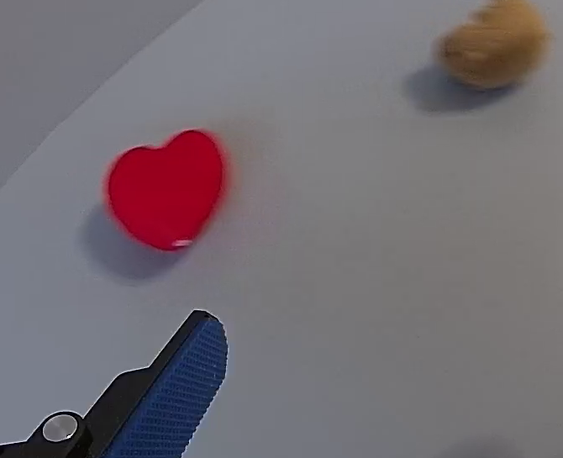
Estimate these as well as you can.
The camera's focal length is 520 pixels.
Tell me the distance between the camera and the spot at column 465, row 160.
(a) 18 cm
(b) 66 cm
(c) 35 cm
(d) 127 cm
a
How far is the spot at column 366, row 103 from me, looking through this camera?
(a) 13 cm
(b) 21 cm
b
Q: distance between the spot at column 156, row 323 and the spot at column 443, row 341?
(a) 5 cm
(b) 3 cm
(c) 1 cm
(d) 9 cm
d
